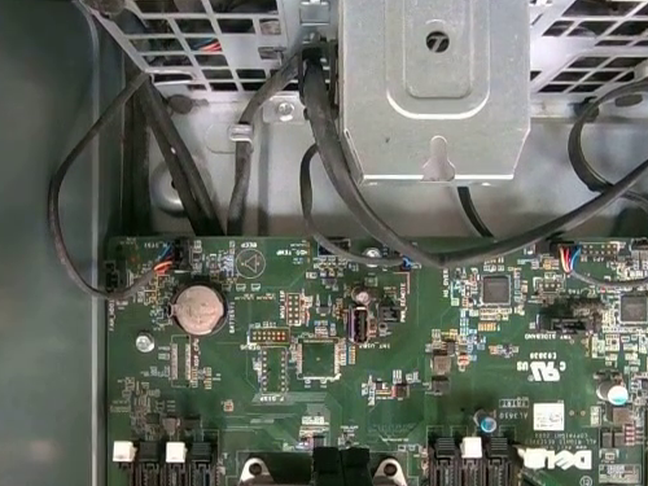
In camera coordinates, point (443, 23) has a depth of 5.4 in.
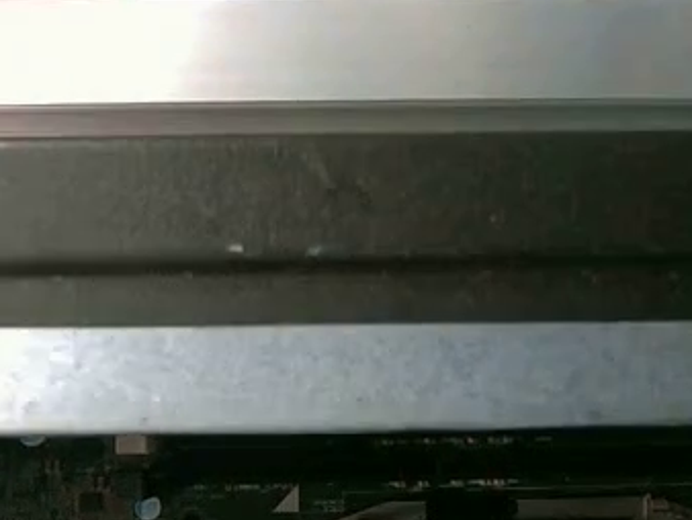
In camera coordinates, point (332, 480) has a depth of 7.9 in.
